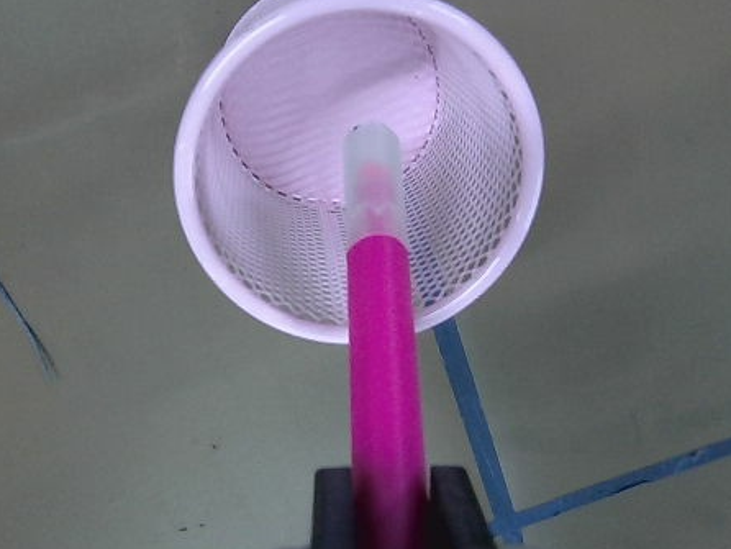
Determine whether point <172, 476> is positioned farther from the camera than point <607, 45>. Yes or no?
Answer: Yes
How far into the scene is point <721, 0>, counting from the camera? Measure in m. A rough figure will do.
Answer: 0.28 m
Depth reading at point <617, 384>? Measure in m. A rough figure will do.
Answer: 0.34 m
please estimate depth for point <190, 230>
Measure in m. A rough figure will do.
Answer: 0.18 m
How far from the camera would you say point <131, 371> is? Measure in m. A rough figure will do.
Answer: 0.31 m
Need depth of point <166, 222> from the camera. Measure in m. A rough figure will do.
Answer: 0.28 m
